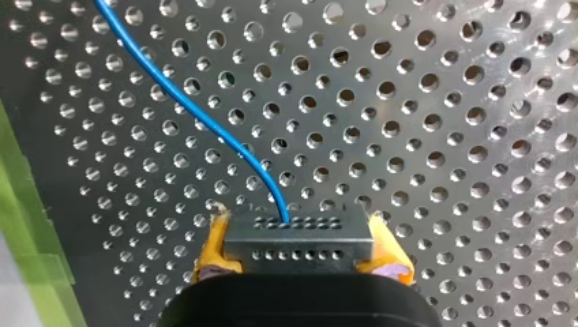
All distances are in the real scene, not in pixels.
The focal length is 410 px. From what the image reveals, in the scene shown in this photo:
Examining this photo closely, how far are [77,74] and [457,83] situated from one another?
7.97 inches

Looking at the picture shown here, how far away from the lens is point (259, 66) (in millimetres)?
212

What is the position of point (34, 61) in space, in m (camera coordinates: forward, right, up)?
(0.234, -0.146, 0.064)

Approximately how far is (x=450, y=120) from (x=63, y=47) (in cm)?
20.9

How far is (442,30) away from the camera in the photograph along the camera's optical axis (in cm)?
19.1

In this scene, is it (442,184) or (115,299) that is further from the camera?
(115,299)

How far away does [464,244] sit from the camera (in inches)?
9.10

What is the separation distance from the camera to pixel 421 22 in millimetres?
191

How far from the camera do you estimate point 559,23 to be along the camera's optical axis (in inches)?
7.14

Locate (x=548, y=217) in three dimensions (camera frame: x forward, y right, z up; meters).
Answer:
(0.216, 0.135, -0.022)

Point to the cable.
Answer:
(203, 116)

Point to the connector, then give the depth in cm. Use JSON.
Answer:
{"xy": [300, 244], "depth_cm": 10.9}

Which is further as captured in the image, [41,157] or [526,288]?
[41,157]

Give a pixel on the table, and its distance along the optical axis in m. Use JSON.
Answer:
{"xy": [442, 135], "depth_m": 0.209}

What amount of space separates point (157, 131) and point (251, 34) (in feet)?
0.256

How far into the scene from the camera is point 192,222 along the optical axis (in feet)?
0.841

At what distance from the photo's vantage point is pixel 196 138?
0.233 metres

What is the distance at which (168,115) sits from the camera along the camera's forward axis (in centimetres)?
23.1

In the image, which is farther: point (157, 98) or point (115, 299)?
point (115, 299)

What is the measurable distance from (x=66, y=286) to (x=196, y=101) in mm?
179
